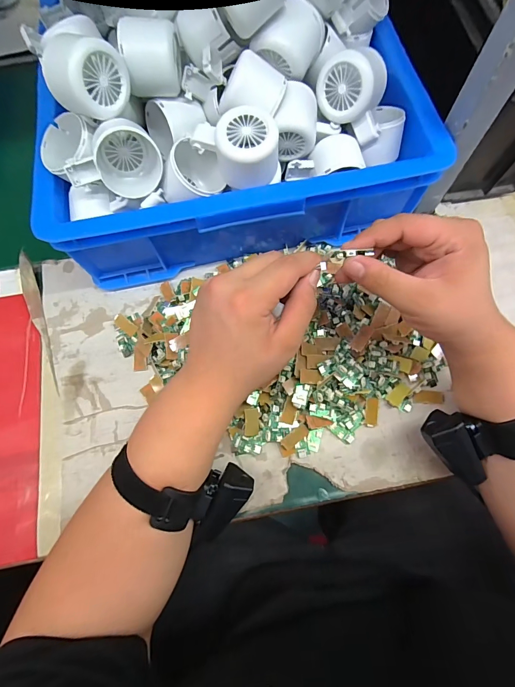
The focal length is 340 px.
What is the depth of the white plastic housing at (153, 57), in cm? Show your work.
Edges: (149, 18), (149, 99)
True span ≈ 7.5 cm
Span in pixels = 99 - 18 = 81 px
Distance from the camera = focal length · true span / span in pixels = 340 · 7.5 / 81 = 31.5 cm
